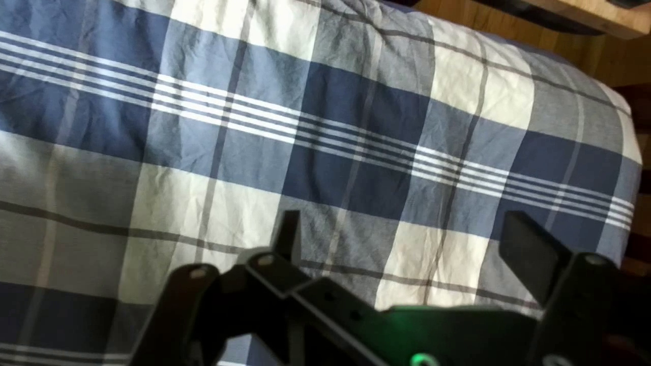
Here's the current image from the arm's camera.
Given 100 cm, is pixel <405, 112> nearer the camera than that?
Yes
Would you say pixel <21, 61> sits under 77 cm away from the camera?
Yes
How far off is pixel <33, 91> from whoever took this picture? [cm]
Estimated at 39.0 cm.
